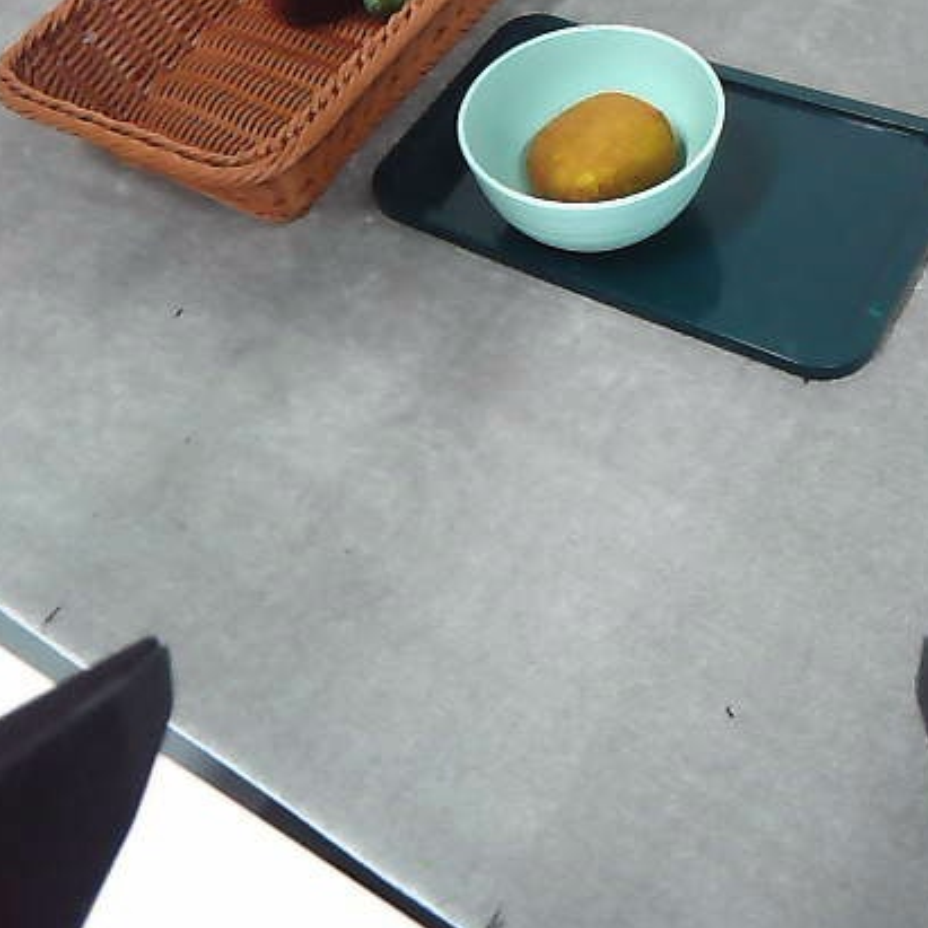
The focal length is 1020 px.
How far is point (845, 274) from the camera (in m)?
0.462
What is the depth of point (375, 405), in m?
0.457
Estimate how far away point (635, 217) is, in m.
0.439
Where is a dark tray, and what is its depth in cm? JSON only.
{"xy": [820, 226], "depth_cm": 48.0}
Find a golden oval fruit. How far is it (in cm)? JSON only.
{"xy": [606, 147], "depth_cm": 46.3}
